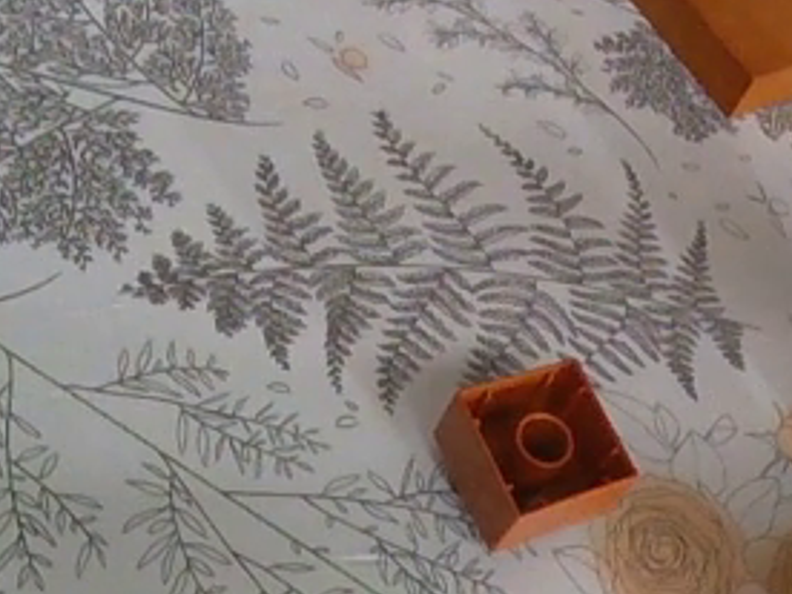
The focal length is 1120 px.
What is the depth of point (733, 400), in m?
0.294
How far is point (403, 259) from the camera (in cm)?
28.1
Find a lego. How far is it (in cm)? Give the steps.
Pixel: (535, 457)
Opposite edges: (451, 484), (606, 422)
Apparent span = √((606 − 451)² + (484 − 422)²) = 167 px
Real span ≈ 3.7 cm
Distance from the camera = focal length × real span ÷ apparent span = 1120 × 3.7 ÷ 167 = 24.8 cm
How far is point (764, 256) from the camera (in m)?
0.325
